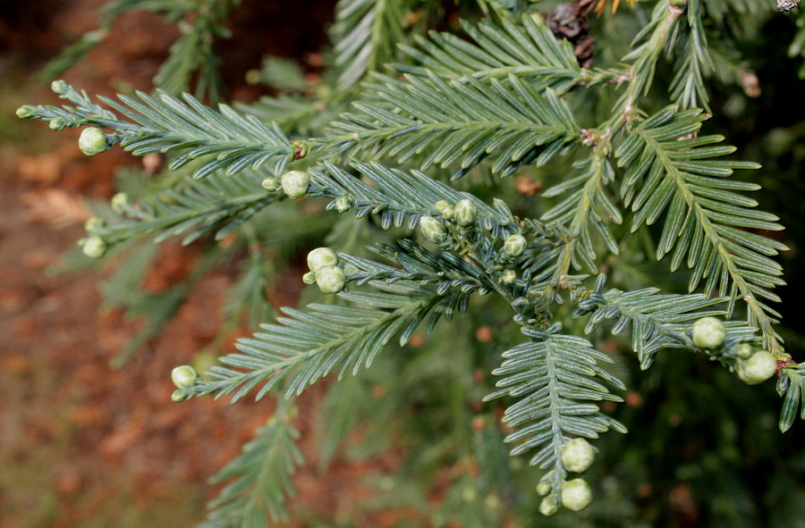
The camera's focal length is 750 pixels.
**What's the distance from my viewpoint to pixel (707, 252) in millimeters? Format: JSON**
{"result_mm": 178}

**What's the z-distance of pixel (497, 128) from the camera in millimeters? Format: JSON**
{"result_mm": 190}

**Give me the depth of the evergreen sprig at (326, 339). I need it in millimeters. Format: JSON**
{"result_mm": 184}

